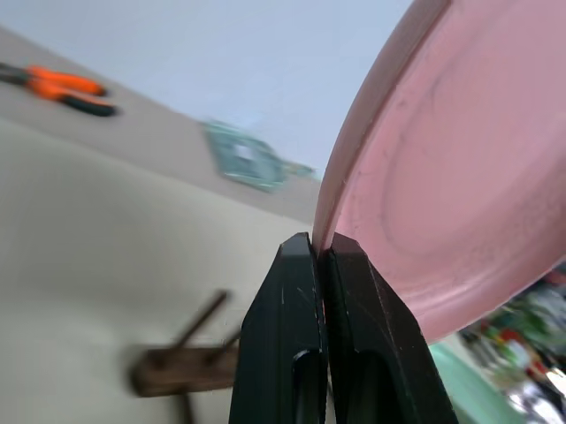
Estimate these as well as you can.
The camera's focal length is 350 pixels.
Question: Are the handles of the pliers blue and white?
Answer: No, they're orange and black.

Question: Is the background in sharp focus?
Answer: No, the background is blurry.

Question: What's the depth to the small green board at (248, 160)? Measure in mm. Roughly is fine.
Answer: 563

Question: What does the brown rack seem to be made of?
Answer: It seems to be made of wood.

